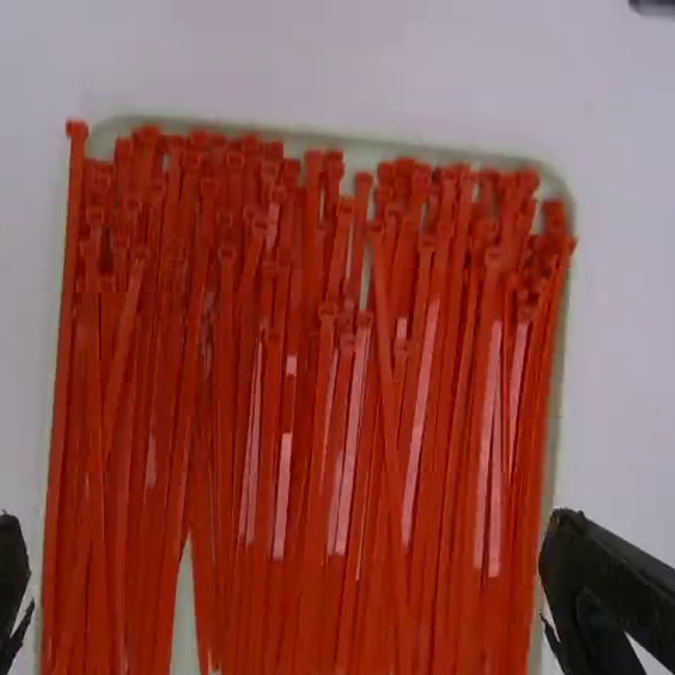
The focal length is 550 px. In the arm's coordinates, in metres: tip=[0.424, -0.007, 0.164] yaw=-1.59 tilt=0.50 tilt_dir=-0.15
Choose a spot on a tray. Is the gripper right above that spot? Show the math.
Tray: at (328, 137)
Going straight down, the gripper lands at: (259, 426)
Error right in the picture: about 0.036 m
Error up in the picture: about 0.149 m
Picture right, in the arm's axes = (cos(yaw), sin(yaw)) = (cos(-1.59), sin(-1.59)) = (-0.019, -1.000)
Picture up, in the arm's axes = (-sin(yaw), cos(yaw)) = (1.000, -0.019)
Move = error right * picture right + error up * picture up = 0.036 * (-0.019, -1.000) + 0.149 * (1.000, -0.019) = (0.148, -0.039) m
New position = tip + move = (0.424, -0.007) + (0.148, -0.039) = (0.572, -0.046) m
Distance to move = sqrt(0.148^2 + (-0.039)^2) = 0.153 m
Lined up (within 0.02 m)? 0.153 >= 0.02, so no
